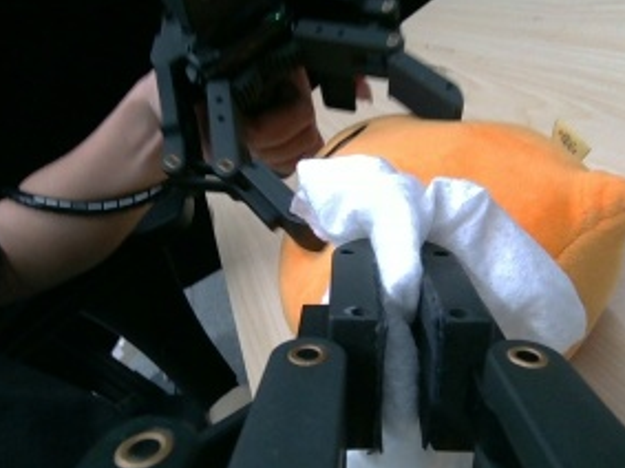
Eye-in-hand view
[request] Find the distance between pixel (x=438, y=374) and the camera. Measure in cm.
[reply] 7
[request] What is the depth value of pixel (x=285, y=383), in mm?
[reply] 61
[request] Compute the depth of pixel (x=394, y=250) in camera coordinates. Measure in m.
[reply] 0.09
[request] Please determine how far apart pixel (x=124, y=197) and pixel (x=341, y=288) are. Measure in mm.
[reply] 308
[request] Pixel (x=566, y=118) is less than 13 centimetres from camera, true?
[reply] Nope.
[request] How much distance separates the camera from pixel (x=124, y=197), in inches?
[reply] 14
